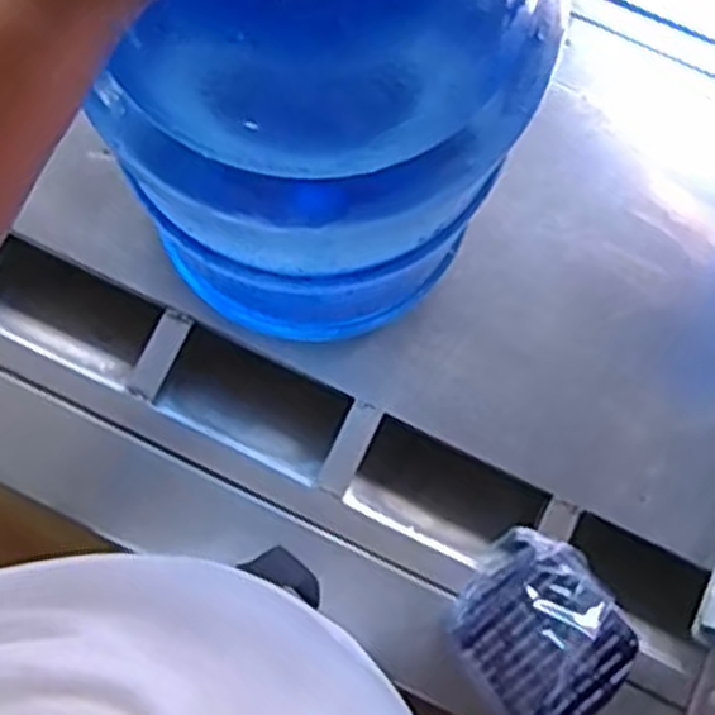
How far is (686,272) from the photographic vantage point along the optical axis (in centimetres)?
81.3

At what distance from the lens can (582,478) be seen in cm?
78.2

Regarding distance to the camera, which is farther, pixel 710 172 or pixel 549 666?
pixel 710 172

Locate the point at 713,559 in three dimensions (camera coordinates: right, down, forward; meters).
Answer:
(0.285, 0.161, 0.783)

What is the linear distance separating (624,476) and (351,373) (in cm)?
23.8

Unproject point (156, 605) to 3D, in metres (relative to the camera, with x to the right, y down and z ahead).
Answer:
(-0.084, 0.102, 0.402)

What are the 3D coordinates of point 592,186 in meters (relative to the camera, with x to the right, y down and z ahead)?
(0.205, -0.150, 0.825)

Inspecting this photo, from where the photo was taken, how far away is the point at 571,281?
2.645 ft

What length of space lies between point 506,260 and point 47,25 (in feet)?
1.73

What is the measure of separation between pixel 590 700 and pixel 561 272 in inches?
13.11

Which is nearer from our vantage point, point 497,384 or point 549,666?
point 549,666

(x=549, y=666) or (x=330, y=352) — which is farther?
(x=330, y=352)

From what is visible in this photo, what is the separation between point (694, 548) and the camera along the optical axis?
0.79m

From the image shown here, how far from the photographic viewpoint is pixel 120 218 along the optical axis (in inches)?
31.66

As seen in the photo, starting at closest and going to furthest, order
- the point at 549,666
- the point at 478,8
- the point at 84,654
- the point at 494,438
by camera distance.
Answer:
the point at 84,654 → the point at 478,8 → the point at 549,666 → the point at 494,438

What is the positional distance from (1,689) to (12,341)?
50.4 cm

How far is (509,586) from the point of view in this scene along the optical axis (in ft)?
2.39

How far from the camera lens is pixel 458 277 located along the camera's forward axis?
79.8 cm

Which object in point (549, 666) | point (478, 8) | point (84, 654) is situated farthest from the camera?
point (549, 666)

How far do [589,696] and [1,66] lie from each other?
23.41 inches

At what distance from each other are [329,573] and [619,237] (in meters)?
0.37

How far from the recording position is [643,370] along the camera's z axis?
2.604 feet

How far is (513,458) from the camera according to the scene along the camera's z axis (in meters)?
0.78
